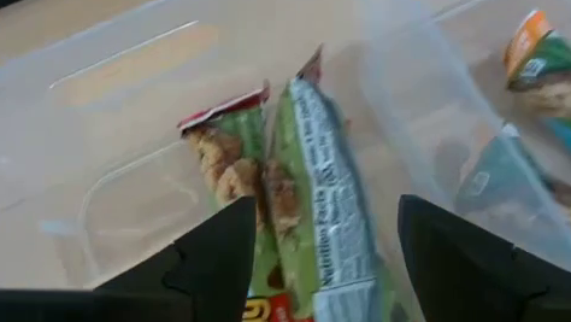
Input: Distance from camera: which is greater, pixel (437,282) or pixel (412,150)? Reply in plain English.
Output: I'd go with pixel (412,150).
Input: In this picture, how far from the camera is pixel (62,157) in centimeters? Reply in plain English.
Output: Close to 17.5 centimeters.
Input: What's the range from the camera to pixel (196,218) in centimeters? Reply in plain English.
Output: Around 17.1 centimeters.
Input: Find out if pixel (213,70) is farther than 33 centimeters from the camera
Output: No
Input: How far is pixel (437,282) away from pixel (412,150) in centimeters? Reply in plain English.
Output: Looks like 10.3 centimeters.
